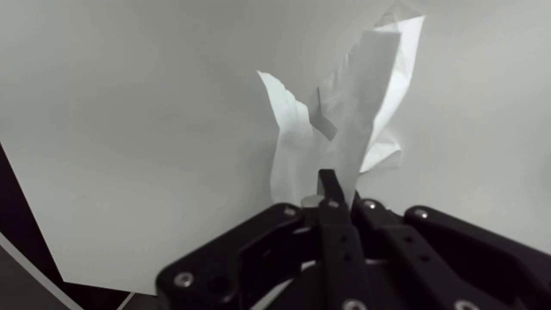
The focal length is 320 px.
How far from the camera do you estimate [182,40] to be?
0.303 meters

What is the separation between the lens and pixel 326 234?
99 millimetres

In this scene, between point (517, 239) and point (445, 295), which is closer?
point (445, 295)

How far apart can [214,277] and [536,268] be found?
0.306 feet

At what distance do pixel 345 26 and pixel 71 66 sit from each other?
11.55 inches

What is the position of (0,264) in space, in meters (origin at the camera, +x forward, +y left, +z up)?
(0.921, 0.806, -0.313)

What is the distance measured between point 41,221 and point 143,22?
359 mm

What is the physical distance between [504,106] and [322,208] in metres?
0.224

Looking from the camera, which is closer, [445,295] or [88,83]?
[445,295]

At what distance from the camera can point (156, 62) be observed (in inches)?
12.56

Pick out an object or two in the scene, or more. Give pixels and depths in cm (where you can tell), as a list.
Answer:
- tissue (366, 82)
- counter (151, 151): 36.6 cm

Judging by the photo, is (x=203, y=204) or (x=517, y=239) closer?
(x=517, y=239)

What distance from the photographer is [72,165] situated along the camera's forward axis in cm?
40.8

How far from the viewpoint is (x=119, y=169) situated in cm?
39.0

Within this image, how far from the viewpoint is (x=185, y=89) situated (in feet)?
1.059

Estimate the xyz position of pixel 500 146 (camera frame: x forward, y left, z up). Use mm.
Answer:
(273, -193, 9)

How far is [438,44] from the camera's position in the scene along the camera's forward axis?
0.253 metres

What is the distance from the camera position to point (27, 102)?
384 millimetres
